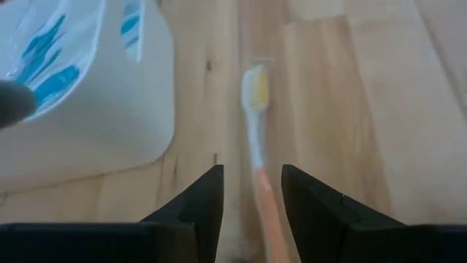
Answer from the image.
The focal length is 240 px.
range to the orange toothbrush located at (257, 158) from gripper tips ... 3.2 centimeters
